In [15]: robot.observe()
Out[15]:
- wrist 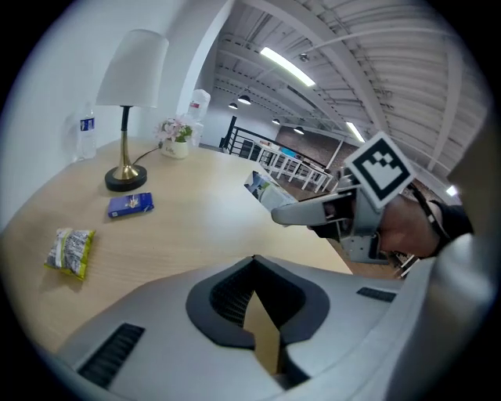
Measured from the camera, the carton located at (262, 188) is 20.7 cm away.
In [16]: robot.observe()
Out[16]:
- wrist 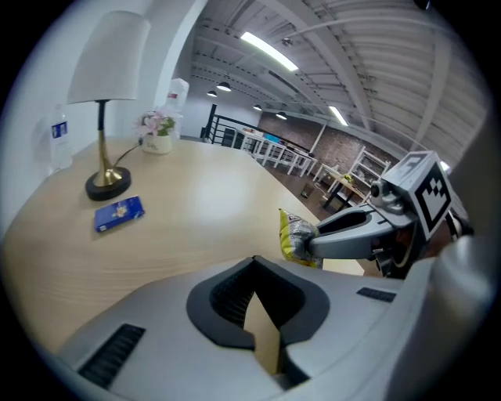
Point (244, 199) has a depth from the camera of 35.5 cm.
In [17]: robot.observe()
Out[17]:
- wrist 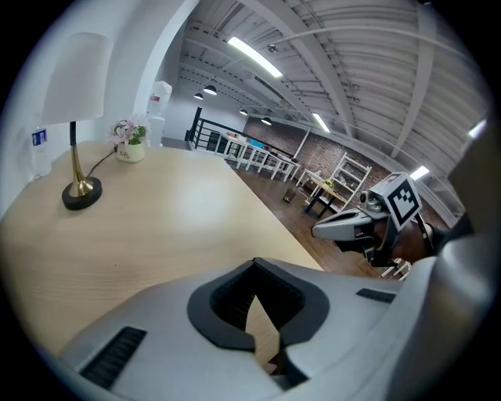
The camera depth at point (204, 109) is 489.3 cm.
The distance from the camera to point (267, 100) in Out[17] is 401.4 cm.
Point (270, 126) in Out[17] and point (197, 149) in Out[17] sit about 473.0 cm from each other.
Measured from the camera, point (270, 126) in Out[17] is 600.7 cm away.
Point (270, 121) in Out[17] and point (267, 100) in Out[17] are 106.5 cm apart.
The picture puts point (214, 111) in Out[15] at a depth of 496.5 cm.
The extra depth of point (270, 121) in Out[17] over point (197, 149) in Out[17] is 191.2 cm.
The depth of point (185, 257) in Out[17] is 20.2 cm.
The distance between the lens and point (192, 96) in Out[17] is 427.6 cm.
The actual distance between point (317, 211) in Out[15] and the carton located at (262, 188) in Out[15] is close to 10.3 cm.
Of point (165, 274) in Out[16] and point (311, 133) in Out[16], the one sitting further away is point (311, 133) in Out[16].
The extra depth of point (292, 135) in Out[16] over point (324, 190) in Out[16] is 185.8 cm.
